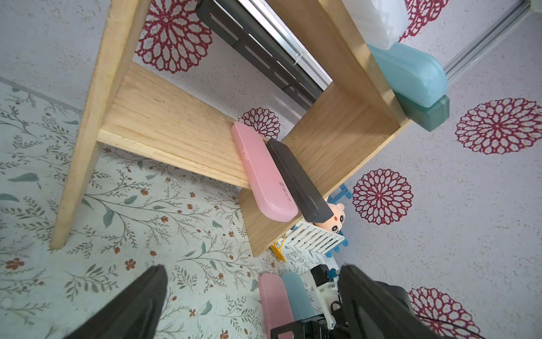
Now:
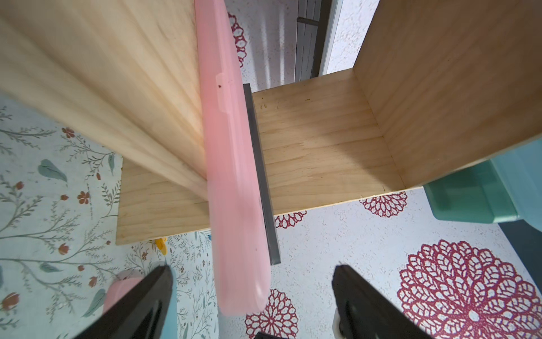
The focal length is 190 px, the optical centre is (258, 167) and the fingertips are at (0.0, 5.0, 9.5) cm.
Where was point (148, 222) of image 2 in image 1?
[263, 237]
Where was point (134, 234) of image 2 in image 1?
[259, 247]
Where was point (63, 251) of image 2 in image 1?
[231, 258]
